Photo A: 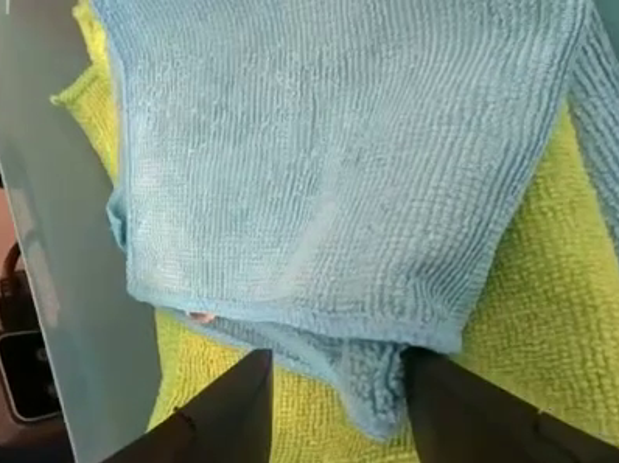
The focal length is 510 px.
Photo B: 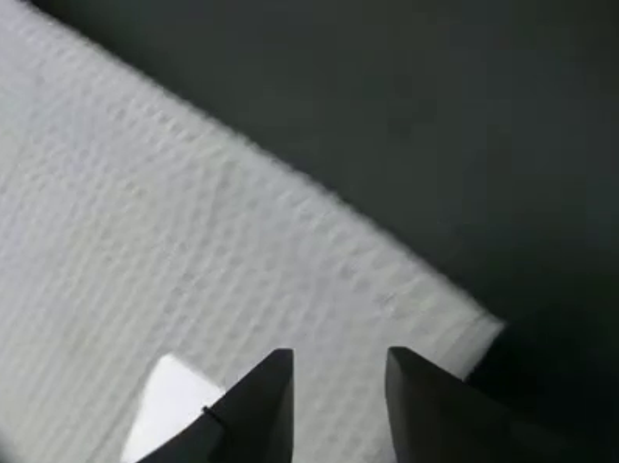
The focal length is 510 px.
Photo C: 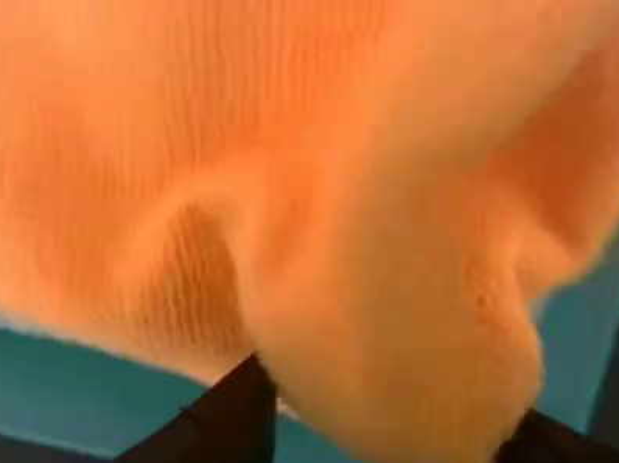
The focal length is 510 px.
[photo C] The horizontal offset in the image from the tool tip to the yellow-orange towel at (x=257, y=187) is 1.6 centimeters to the left.
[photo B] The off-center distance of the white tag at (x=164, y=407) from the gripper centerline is 5.8 centimeters to the left.
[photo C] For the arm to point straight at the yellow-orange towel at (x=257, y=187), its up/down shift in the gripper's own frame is 4.0 centimeters up.
